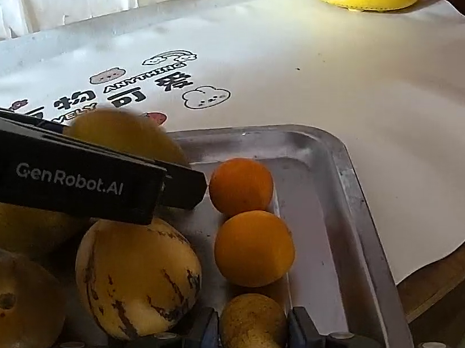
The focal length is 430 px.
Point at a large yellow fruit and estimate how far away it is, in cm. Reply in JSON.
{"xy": [139, 275], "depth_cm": 15.1}
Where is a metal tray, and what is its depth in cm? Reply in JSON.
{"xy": [340, 278], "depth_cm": 19.2}
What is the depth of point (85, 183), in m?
0.118
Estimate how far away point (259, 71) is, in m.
0.382
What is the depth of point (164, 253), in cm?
16.0
